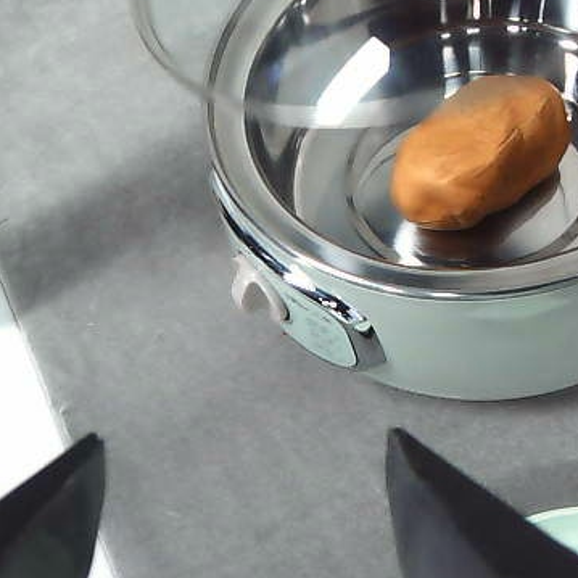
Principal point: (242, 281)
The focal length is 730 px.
### Locate the potato in 3D relative to the camera. Output x, y, z in inches, where the axes are x forward, y right, z up.
13.1, 4.5, 2.5

